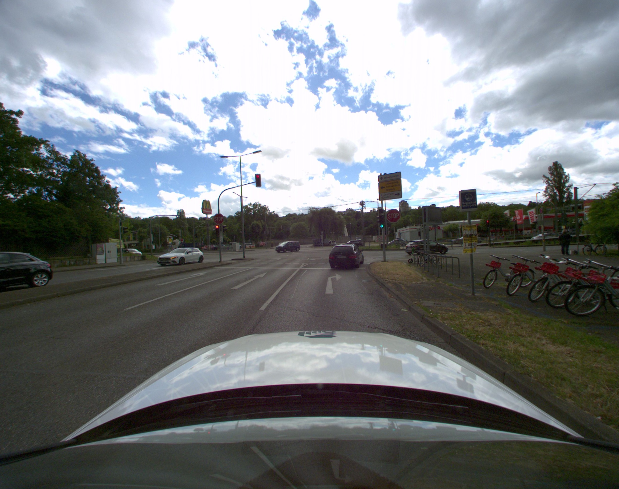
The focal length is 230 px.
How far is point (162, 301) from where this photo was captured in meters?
6.29

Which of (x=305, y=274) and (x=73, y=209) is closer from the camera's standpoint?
(x=305, y=274)

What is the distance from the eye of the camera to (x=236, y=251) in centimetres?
4616

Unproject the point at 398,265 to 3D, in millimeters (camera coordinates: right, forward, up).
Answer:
(4999, 13588, -1279)

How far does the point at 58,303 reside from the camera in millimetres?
6182

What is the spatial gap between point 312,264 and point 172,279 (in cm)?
914

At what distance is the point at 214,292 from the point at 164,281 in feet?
12.8

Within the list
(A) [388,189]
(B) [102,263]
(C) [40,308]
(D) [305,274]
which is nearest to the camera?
(C) [40,308]

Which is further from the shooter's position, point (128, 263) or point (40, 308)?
point (128, 263)

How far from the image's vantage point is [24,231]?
1595cm

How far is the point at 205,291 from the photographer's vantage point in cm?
766

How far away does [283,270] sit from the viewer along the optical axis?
13.9m

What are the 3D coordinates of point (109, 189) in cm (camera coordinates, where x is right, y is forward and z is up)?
(-2038, 2317, 526)

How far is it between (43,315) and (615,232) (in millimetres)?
25636

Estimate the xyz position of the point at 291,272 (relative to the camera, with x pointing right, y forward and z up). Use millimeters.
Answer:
(-1178, 12524, -1583)

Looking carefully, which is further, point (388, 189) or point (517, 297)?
point (388, 189)

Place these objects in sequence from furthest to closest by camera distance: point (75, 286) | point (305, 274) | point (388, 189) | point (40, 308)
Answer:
1. point (388, 189)
2. point (305, 274)
3. point (75, 286)
4. point (40, 308)

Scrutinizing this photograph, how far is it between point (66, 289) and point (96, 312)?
3944 millimetres

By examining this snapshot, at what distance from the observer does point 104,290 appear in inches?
317

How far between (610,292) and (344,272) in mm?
8908

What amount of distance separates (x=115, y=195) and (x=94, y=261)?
7.45 m

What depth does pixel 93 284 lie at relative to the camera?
8348mm

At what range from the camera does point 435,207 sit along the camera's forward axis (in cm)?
1641
